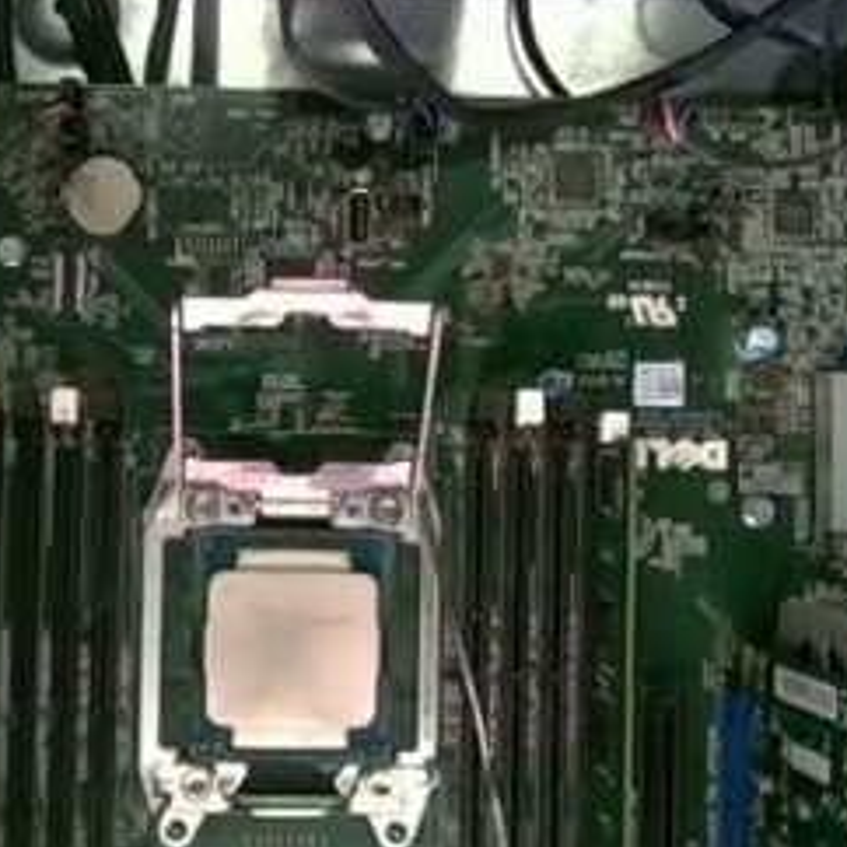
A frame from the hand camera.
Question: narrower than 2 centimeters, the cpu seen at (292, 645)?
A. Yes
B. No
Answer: B

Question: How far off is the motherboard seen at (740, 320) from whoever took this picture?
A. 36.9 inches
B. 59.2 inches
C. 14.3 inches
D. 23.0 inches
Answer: C

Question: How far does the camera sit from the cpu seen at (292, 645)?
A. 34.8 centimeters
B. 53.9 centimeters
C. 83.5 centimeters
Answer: A

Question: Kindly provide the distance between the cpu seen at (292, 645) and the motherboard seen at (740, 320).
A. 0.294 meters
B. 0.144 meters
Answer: B

